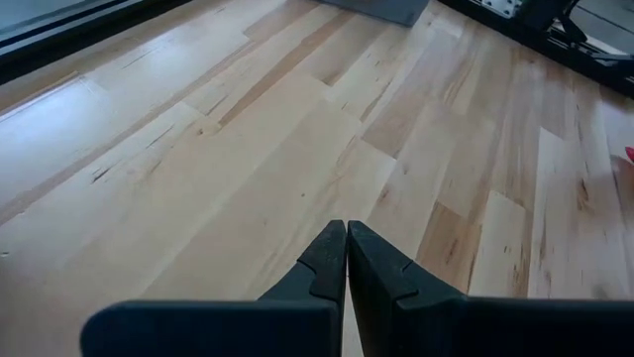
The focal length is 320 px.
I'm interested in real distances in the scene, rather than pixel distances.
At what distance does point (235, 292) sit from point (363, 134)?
17.4cm

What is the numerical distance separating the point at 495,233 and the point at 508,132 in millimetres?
145

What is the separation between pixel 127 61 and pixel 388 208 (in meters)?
0.251

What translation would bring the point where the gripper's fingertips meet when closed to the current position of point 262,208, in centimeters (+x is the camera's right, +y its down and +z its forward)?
(-5.0, 0.0, 11.5)

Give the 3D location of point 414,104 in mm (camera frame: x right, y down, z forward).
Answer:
(101, -81, 338)

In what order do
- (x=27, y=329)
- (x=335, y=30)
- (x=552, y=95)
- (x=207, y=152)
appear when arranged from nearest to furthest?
(x=27, y=329) → (x=207, y=152) → (x=335, y=30) → (x=552, y=95)

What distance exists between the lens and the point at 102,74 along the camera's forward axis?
0.256 meters

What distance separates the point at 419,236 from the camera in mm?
244

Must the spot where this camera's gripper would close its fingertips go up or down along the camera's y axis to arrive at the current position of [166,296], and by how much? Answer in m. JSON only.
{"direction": "down", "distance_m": 0.045}

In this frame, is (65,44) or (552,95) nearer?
(65,44)

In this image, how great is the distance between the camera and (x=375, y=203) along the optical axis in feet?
0.825

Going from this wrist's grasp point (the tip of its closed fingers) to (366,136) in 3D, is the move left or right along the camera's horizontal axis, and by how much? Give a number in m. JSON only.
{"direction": "right", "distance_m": 0.033}

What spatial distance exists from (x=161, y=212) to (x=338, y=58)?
24.7 cm

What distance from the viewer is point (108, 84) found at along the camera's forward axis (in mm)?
251

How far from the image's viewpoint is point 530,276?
9.77 inches

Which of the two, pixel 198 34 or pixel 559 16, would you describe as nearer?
pixel 198 34

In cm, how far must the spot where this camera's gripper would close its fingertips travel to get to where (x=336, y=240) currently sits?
2.4

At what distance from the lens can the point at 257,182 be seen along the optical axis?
0.235 meters

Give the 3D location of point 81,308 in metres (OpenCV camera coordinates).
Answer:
(-0.123, 0.066, 0.165)

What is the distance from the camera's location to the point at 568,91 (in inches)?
17.51

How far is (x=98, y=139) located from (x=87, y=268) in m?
0.094

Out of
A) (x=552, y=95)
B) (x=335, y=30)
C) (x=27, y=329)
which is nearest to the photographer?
(x=27, y=329)

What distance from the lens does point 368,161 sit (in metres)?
0.275

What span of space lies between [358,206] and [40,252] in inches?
7.77

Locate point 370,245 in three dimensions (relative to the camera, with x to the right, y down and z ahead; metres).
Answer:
(0.014, 0.017, 0.084)

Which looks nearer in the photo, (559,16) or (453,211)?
(453,211)

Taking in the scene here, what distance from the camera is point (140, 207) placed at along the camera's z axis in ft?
0.664
